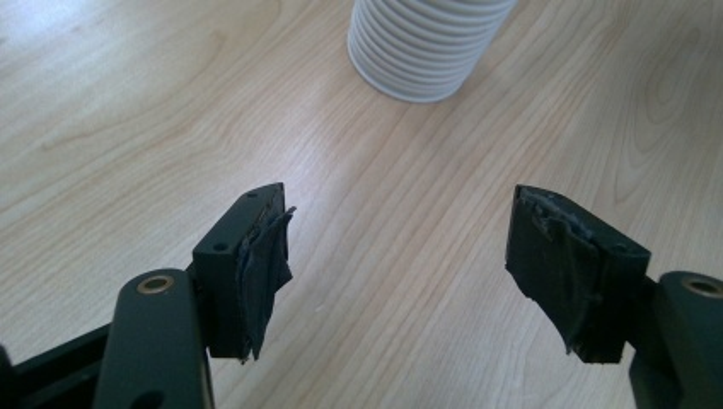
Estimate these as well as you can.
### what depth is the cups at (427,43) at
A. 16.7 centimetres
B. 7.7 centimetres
A.

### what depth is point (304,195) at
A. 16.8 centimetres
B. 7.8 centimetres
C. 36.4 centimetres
A.

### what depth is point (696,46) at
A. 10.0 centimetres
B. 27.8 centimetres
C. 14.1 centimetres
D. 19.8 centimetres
B.

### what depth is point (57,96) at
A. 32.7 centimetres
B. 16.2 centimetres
B.

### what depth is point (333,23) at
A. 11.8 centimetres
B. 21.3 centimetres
B.

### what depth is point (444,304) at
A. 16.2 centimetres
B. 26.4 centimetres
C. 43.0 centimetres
A.

